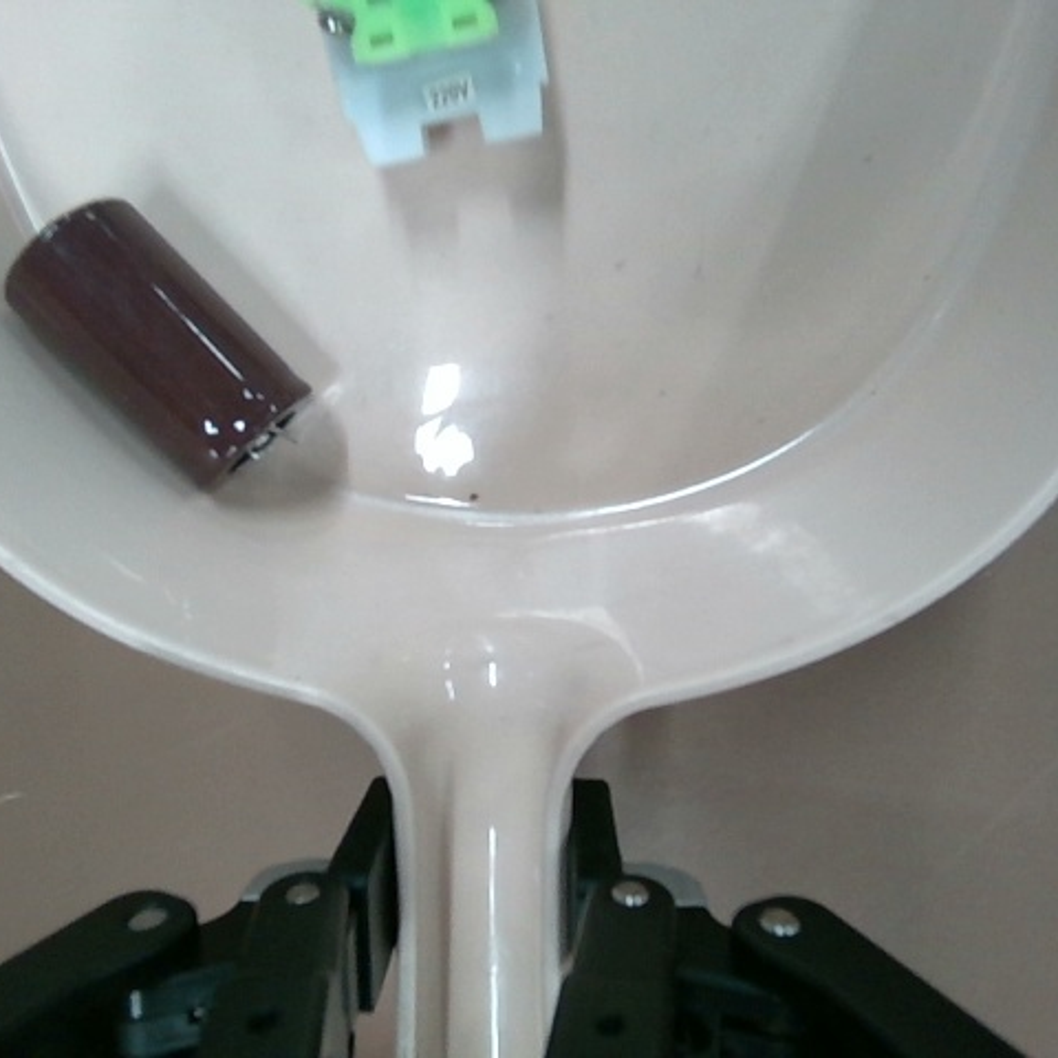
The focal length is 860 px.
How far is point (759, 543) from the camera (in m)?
0.162
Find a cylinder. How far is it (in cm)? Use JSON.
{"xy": [159, 342], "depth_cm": 16.3}
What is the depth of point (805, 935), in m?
0.106
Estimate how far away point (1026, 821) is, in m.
0.259
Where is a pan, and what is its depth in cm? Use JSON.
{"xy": [754, 331], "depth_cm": 16.9}
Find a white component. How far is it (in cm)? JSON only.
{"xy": [435, 78], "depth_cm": 15.9}
